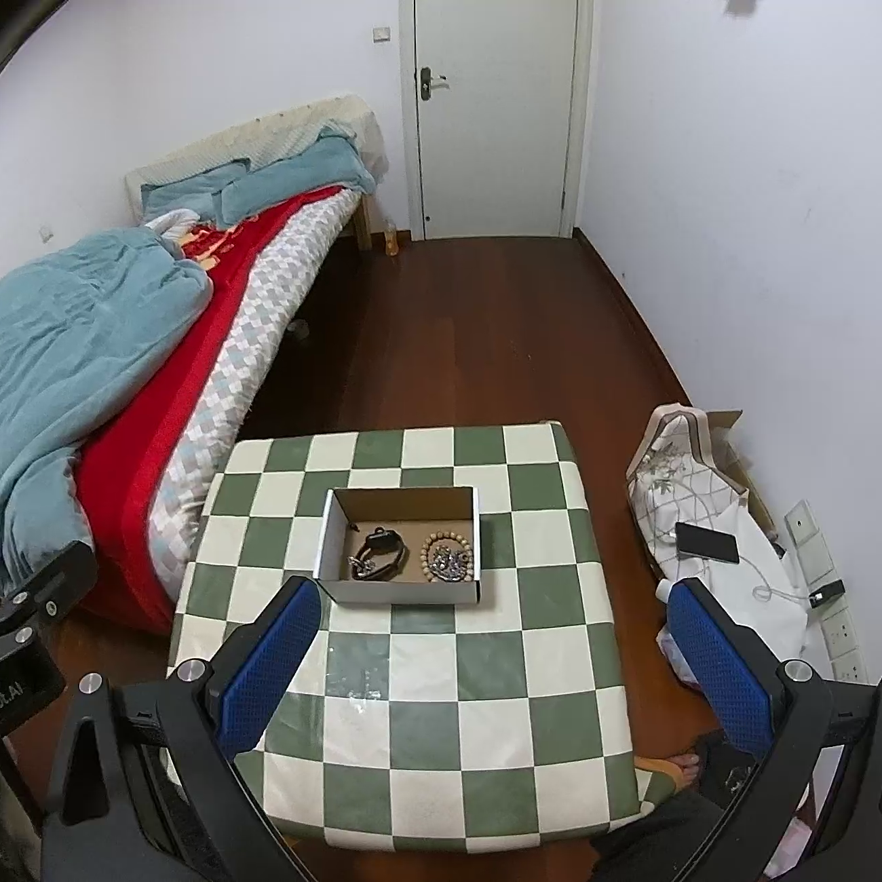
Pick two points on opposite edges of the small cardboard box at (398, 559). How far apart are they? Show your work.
True size ≈ 13.9 cm
Edges: (398, 488), (398, 604)
Size in the image = 604 - 488 = 116 px
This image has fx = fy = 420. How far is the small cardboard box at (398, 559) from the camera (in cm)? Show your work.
Distance from the camera = focal length * true size / size in the image = 420 * 13.9 / 116 = 50.3 cm
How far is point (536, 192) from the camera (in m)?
1.997
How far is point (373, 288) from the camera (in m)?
1.817
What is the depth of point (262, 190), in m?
1.408
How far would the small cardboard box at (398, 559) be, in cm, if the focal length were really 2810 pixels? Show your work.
Distance from the camera = focal length * true size / size in the image = 2810 * 13.9 / 116 = 336.7 cm
